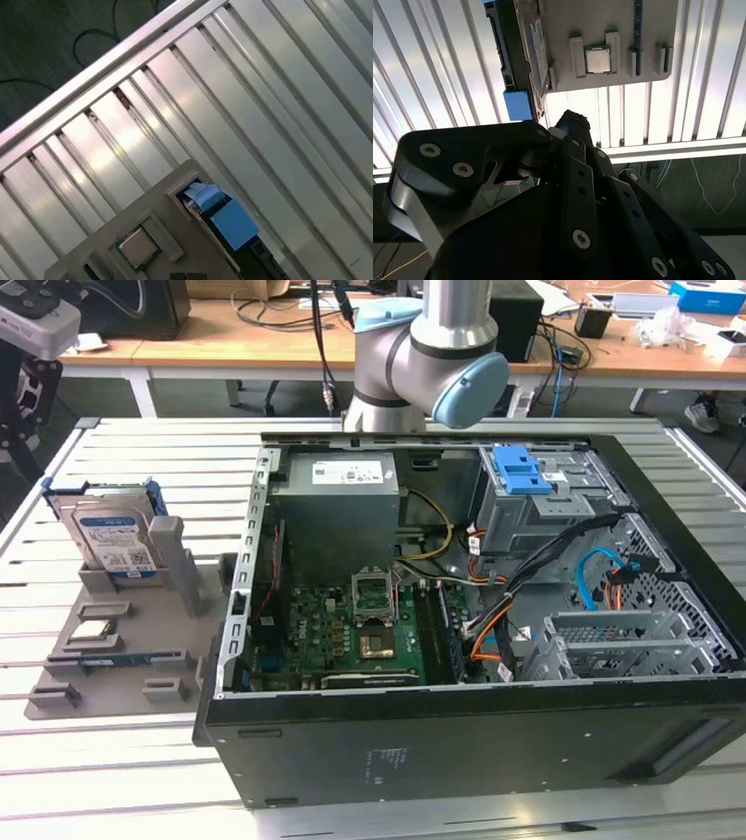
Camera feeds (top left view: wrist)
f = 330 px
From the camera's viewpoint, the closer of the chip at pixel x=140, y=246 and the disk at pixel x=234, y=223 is the disk.
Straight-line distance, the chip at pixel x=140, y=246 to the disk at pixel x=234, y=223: 16.4 centimetres.
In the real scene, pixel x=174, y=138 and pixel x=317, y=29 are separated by 20.9 centimetres, point to point.
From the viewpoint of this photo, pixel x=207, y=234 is 34.6 centimetres away.
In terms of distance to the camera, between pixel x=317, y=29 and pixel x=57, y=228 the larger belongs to pixel x=317, y=29.
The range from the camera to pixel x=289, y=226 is 36.9 centimetres.
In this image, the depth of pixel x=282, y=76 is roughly 38.9 centimetres.
